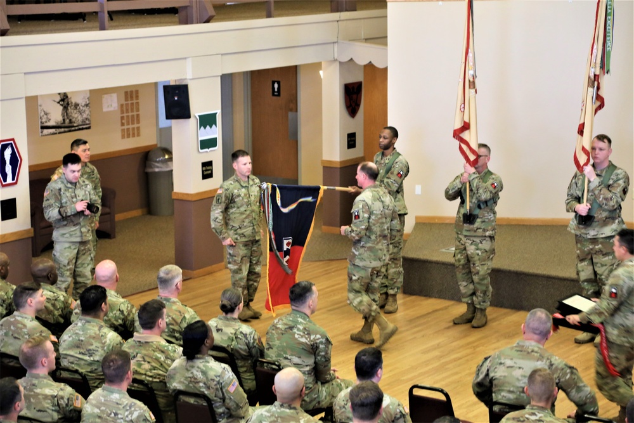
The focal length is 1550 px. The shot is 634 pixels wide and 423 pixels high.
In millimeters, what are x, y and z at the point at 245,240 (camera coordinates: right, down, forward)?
(-715, 286, 15515)

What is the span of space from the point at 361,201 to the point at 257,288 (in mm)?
4090

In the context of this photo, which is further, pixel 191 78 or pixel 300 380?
pixel 191 78

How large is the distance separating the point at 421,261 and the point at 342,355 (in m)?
3.10

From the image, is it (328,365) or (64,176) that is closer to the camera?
(328,365)

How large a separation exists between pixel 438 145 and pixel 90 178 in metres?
4.24

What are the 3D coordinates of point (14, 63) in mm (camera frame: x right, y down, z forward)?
(-2890, -1416, 14767)

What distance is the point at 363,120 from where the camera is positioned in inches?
940

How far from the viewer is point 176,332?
11.0 meters

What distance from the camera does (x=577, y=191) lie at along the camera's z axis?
1417 centimetres

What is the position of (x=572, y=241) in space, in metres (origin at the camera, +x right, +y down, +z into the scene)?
(2.88, 0.34, 17.46)

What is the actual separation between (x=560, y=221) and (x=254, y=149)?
9837 mm

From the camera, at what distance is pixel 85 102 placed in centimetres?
2223

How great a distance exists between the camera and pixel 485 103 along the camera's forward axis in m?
18.6

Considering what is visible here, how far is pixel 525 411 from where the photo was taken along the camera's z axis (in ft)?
26.7

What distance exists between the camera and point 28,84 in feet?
49.6

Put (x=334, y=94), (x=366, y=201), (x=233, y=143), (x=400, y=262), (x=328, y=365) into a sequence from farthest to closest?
(x=233, y=143)
(x=334, y=94)
(x=400, y=262)
(x=366, y=201)
(x=328, y=365)

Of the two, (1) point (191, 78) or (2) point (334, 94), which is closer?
(1) point (191, 78)

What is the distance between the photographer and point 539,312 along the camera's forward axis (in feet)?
30.8

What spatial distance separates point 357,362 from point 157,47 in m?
9.17

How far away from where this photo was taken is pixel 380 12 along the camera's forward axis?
22433mm

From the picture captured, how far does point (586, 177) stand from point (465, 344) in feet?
6.49

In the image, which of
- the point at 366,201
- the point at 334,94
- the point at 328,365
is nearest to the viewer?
the point at 328,365
